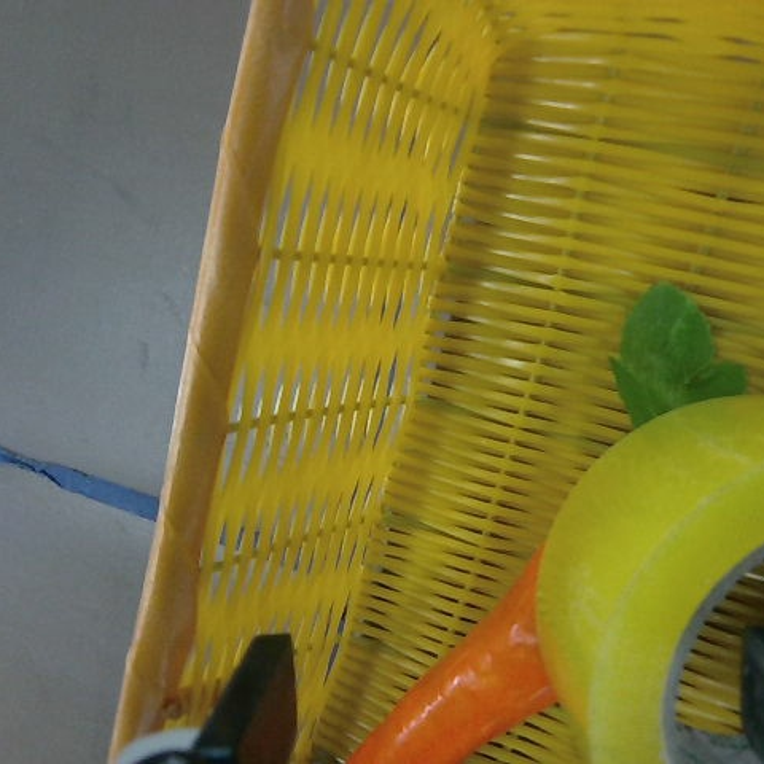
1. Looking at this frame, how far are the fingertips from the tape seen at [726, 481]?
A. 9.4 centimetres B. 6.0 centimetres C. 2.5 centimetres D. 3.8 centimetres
B
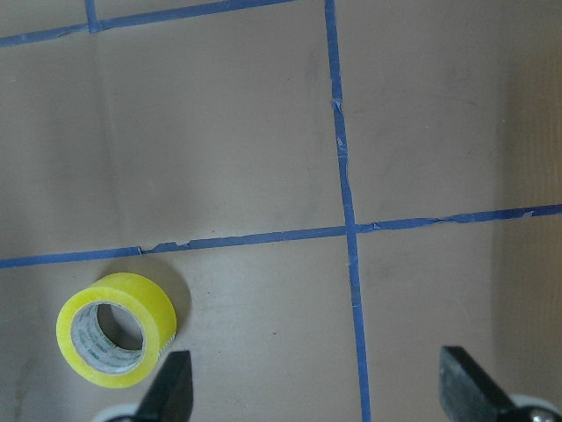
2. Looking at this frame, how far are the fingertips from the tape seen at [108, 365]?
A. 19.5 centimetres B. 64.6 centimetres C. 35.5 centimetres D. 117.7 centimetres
C
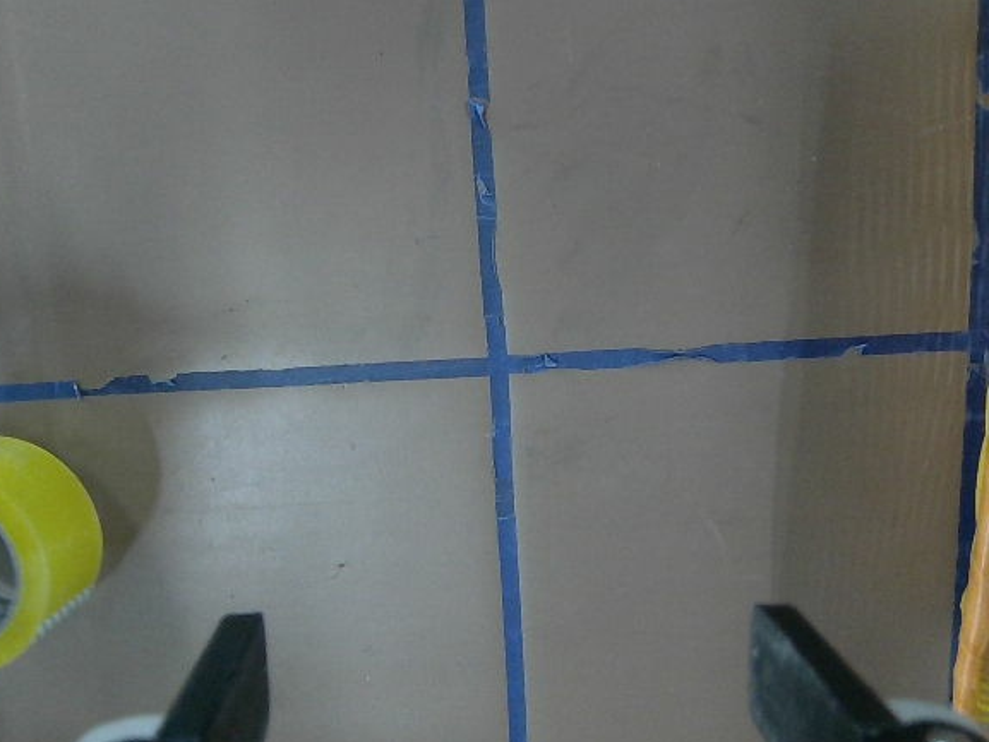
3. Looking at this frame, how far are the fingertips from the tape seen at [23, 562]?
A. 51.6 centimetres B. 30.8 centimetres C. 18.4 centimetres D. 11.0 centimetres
B
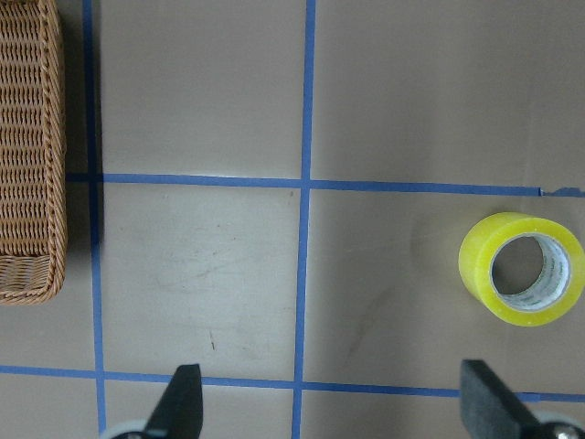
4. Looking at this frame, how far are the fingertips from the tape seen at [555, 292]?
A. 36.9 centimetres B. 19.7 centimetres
A
